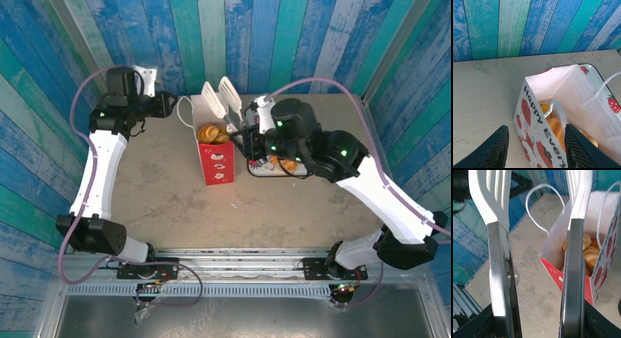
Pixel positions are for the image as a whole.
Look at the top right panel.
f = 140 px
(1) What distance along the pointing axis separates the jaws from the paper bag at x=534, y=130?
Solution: 10.9 centimeters
